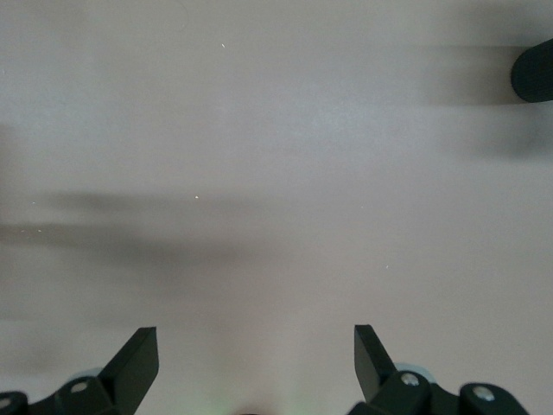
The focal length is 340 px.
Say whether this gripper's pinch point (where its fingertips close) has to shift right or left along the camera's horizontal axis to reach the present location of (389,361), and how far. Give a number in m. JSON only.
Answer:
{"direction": "right", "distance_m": 0.050}

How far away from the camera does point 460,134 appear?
603 millimetres

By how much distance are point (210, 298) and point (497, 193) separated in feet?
1.915

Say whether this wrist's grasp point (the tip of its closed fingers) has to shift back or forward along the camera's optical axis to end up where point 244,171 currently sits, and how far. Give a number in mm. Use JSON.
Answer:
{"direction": "forward", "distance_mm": 455}

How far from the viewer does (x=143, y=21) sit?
575 millimetres

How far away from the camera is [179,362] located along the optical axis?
0.687m

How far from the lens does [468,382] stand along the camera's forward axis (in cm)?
68.8

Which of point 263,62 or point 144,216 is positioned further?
point 144,216

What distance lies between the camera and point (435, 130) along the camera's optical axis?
60.2 cm

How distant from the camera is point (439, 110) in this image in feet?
1.957

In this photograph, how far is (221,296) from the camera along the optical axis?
2.168ft

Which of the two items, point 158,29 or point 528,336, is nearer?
point 158,29

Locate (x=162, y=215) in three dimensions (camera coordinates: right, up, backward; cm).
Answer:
(-22.0, -1.3, -63.4)

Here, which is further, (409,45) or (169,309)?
(169,309)

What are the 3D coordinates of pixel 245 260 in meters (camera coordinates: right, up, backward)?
(-0.064, -0.100, -0.648)

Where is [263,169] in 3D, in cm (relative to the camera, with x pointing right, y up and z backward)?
(-2.9, 7.3, -61.8)

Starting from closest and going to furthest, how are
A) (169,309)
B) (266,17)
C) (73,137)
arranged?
(266,17) → (73,137) → (169,309)

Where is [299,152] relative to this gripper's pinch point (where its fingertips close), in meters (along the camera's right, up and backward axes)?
(0.049, 0.162, -0.448)

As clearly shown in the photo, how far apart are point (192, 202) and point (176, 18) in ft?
1.060

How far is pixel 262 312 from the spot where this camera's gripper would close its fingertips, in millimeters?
524

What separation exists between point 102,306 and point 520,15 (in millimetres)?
936

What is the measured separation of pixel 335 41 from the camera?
1.898 ft

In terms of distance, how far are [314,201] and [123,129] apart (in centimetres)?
37.6

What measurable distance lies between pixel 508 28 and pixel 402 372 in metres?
0.689

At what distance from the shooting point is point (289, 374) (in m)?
0.690

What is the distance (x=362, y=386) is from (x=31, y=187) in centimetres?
70.6

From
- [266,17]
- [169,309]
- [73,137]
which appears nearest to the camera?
[266,17]
